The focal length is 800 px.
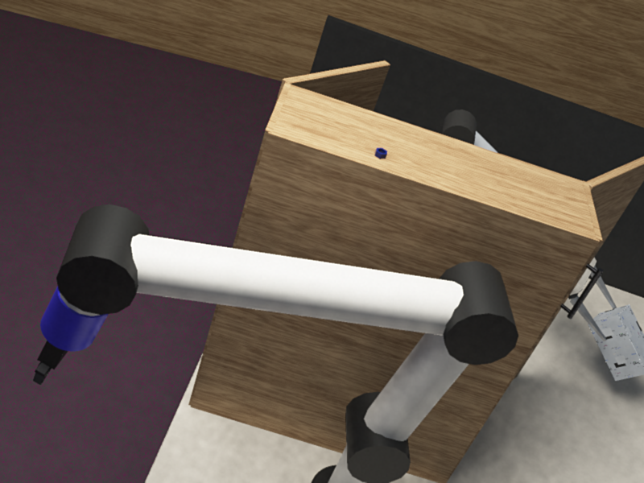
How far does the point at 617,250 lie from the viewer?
6.755ft

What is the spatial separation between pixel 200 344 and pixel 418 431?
1557mm

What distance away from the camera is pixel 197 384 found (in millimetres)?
1397

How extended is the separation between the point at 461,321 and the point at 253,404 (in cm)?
52.3

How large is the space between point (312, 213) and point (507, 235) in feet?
0.910

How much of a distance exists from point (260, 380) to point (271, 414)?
0.282 feet

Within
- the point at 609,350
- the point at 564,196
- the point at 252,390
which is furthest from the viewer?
the point at 609,350

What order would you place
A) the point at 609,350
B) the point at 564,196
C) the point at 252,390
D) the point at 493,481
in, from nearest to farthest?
the point at 564,196 → the point at 252,390 → the point at 493,481 → the point at 609,350

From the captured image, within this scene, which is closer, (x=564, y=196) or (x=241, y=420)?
(x=564, y=196)

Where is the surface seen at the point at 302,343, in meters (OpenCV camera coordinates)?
(-0.032, 0.166, 1.304)

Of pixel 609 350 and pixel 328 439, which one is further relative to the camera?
pixel 609 350

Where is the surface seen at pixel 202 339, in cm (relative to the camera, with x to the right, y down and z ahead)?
(-42.6, 34.8, 285.0)

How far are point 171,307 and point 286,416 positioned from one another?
159.0cm

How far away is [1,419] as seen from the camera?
2376 mm

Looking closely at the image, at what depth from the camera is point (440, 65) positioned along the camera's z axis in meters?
1.864

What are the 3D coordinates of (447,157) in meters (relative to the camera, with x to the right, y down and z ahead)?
(0.185, -0.123, 1.173)

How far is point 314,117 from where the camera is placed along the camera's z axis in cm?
115.1

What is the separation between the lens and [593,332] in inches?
68.51

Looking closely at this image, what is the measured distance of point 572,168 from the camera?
6.401 ft

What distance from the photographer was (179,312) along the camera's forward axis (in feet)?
9.575

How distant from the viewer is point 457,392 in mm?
1320

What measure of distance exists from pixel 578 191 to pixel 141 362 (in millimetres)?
1850

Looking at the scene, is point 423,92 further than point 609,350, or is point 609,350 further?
point 423,92
